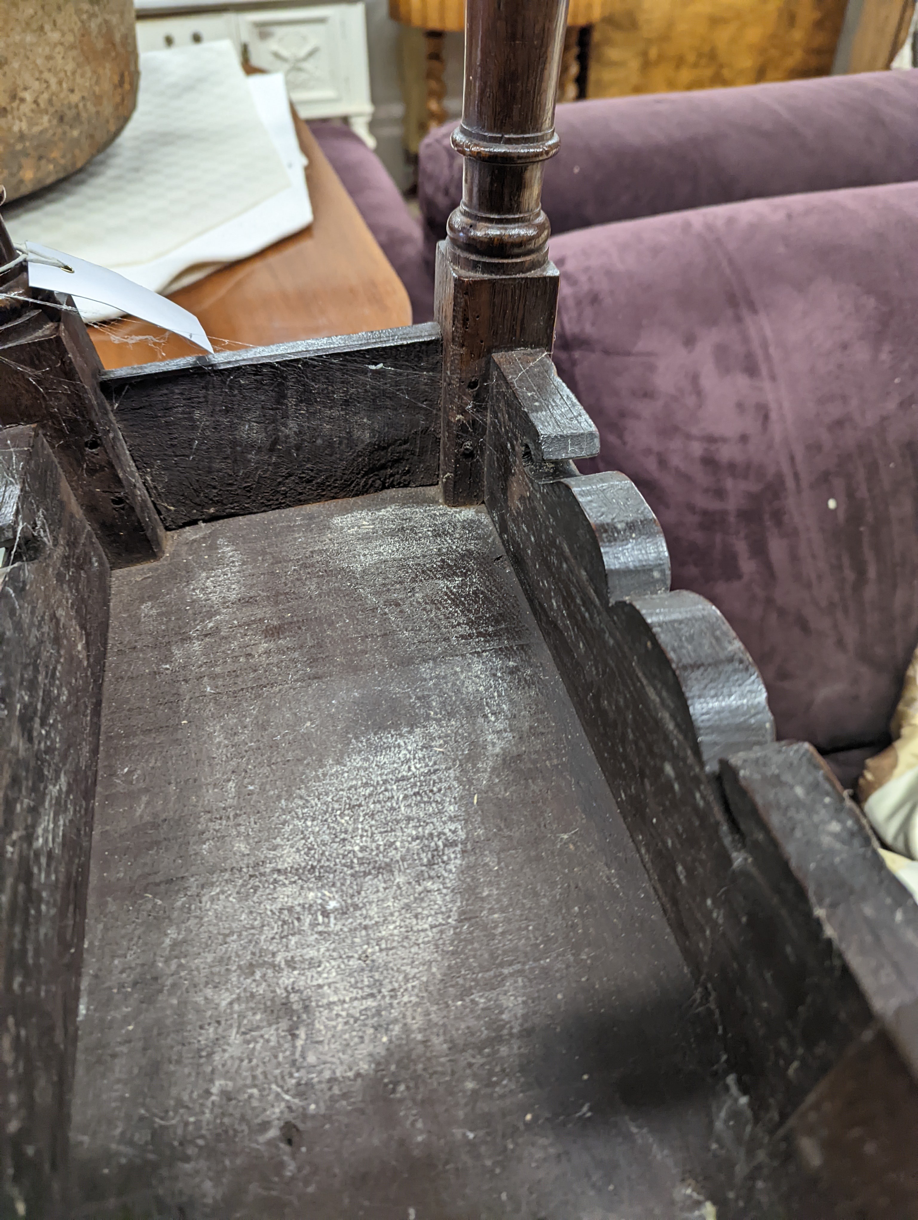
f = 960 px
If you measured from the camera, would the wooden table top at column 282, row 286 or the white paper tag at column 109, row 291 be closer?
white paper tag
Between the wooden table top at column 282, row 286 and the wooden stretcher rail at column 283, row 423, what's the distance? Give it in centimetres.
39.1
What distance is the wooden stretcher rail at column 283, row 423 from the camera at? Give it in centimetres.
54.1
